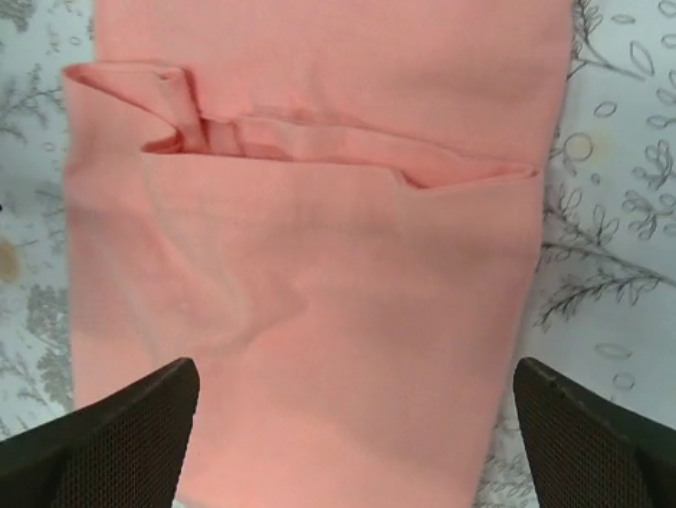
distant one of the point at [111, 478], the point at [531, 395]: the point at [531, 395]
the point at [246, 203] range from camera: 230mm
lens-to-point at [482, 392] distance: 207mm
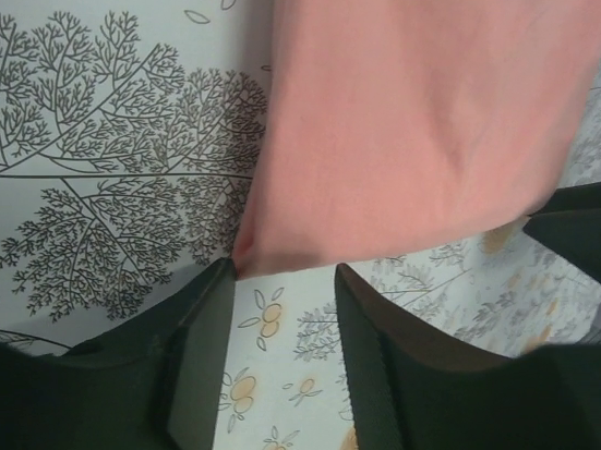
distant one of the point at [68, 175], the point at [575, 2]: the point at [575, 2]
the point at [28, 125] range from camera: 103mm
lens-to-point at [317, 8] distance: 120mm
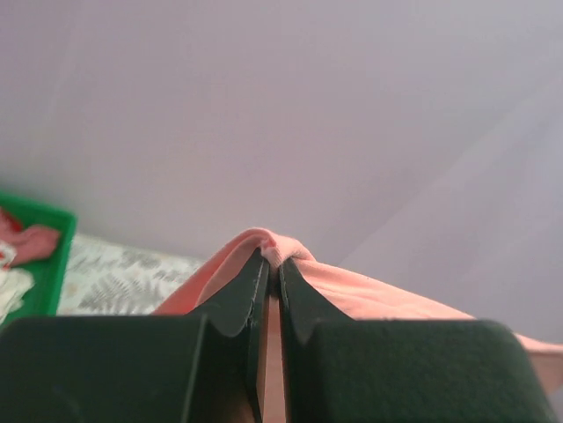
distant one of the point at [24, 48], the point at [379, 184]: the point at [379, 184]
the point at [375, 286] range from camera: 176mm
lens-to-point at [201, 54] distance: 498mm
